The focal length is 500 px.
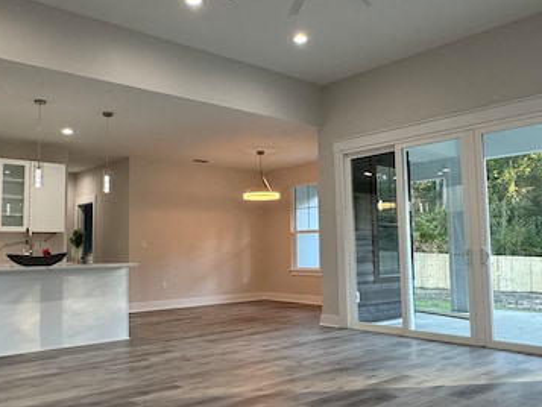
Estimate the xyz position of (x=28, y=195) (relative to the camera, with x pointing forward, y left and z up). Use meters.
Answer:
(7.19, 3.57, 0.12)

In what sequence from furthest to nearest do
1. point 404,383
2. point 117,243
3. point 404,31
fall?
point 117,243 → point 404,31 → point 404,383

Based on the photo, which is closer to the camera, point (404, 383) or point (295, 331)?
point (404, 383)

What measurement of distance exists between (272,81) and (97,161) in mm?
4471

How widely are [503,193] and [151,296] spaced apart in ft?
19.8

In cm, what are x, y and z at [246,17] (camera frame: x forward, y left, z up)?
(479, 24, 179)

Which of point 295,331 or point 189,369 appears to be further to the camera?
point 295,331

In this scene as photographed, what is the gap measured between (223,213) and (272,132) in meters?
3.28

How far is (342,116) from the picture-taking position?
22.1 ft

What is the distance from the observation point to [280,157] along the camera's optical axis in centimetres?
926

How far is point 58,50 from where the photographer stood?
449cm

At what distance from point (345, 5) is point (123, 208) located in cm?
573

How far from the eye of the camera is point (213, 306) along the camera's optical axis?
938 cm

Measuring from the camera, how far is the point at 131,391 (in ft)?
12.1

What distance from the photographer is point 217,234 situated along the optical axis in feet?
32.7

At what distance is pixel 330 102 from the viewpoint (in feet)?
22.6

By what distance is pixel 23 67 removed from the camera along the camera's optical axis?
438 cm

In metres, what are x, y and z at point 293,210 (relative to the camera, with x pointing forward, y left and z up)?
(10.23, -0.45, -0.14)

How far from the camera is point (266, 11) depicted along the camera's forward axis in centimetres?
468

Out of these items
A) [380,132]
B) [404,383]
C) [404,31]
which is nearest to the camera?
[404,383]

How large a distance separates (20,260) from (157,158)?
4207 mm

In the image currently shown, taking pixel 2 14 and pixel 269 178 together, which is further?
pixel 269 178

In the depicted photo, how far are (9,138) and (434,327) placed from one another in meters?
6.36
